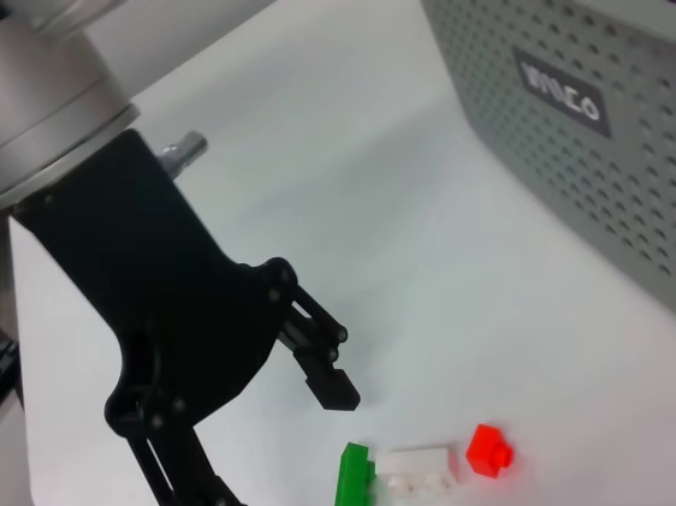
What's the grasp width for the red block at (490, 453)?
1.8 cm
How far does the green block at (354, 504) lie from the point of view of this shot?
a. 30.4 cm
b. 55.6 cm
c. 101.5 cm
a
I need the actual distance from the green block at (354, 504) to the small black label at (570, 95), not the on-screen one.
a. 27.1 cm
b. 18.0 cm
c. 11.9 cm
b
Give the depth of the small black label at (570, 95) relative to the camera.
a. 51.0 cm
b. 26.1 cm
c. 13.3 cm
b
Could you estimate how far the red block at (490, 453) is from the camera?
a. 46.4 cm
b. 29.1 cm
b
